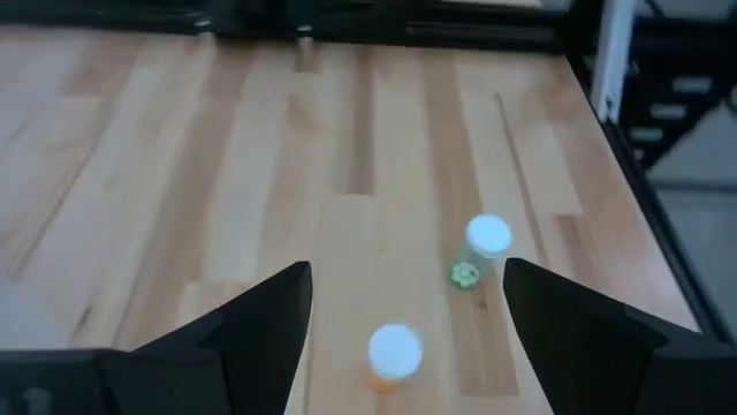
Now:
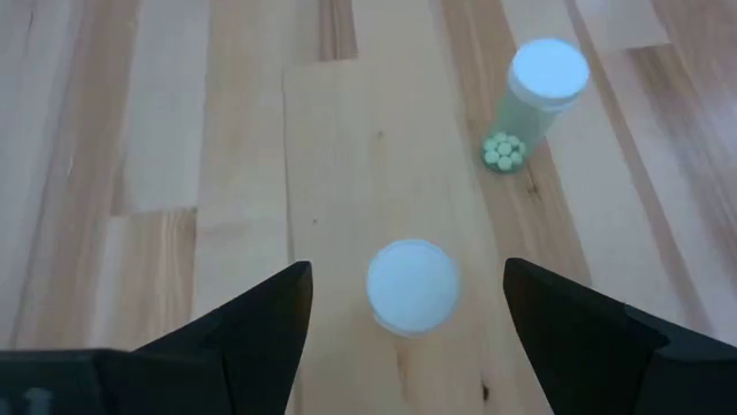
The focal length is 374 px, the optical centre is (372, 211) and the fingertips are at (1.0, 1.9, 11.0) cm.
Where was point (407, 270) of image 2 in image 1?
[394, 339]
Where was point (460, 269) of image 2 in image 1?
[426, 347]
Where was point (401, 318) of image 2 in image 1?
[389, 366]
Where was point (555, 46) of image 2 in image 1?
[492, 222]
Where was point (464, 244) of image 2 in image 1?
[432, 333]
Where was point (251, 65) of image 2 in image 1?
[302, 186]
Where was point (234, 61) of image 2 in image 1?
[290, 180]
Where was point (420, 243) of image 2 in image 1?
[403, 326]
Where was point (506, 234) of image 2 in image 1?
[460, 331]
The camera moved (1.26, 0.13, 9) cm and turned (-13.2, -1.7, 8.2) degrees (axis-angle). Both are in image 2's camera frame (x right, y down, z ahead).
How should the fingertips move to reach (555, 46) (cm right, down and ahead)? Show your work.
In image 1: (492, 222)
Lens distortion: small
Corrected for the turn = (492, 222) rotated by (13.2, 1.7, -8.2) degrees = (502, 116)
Shift in y = 116 - 46 = 70 px
Pixels from centre = 116 - 211 = -95 px
Depth = (focal length × move down - pixels from centre × move ahead) / shift = (374 × 0.13 - (-95) × 9) / 70 = (48.62 - (-855)) / 70 = 903.62 / 70 = 12.9 cm
Right of the camera = (x - centre x) × depth / focal length = (555 - 372) × 12.9 / 374 = 6.3 cm
Down from the camera = (y - centre y) × depth / focal length = (46 - 211) × 12.9 / 374 = -5.7 cm
Offset = (right, down, depth) - fingertips = (6.3, -5.7, 12.9) - (1.0, 1.9, 11.0) = (5.3, -7.6, 1.9) cm
Would closing now pinch that exact spot? no
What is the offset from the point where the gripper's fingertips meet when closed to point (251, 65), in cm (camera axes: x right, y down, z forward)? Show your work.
In image 1: (302, 186)
Lens distortion: small
Corrected for the turn = (302, 186) rotated by (13.2, 1.7, -8.2) degrees = (302, 107)
Shift in x = 302 - 251 = 51 px
Pixels from centre = 302 - 372 = -70 px
Depth = (focal length × move right - pixels from centre × move ahead) / shift = (374 × 1.26 - (-70) × 9) / 51 = (471.24 - (-630)) / 51 = 1101.24 / 51 = 21.6 cm
Right of the camera = (x - centre x) × depth / focal length = (251 - 372) × 21.6 / 374 = -7.0 cm
Down from the camera = (y - centre y) × depth / focal length = (65 - 211) × 21.6 / 374 = -8.4 cm
Offset = (right, down, depth) - fingertips = (-7.0, -8.4, 21.6) - (1.0, 1.9, 11.0) = (-8.0, -10.3, 10.6) cm
Would closing now pinch that exact spot? no
